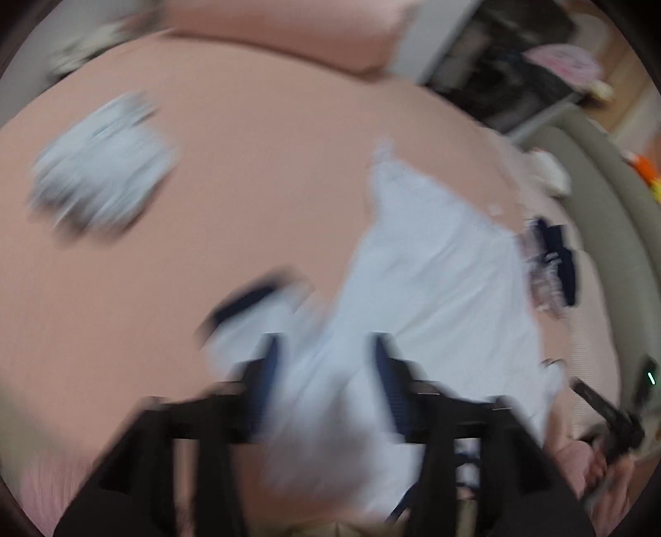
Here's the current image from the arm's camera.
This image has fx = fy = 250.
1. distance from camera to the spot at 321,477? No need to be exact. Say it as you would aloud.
One hundred fifty-nine millimetres
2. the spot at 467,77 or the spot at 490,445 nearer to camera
The spot at 490,445
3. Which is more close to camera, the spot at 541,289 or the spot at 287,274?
The spot at 287,274
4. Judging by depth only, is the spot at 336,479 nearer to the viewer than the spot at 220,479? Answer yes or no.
No
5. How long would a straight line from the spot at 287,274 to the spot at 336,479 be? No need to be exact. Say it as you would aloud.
One hundred eighty-nine millimetres
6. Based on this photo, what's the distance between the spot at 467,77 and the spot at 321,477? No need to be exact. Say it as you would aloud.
Two thousand three hundred eight millimetres
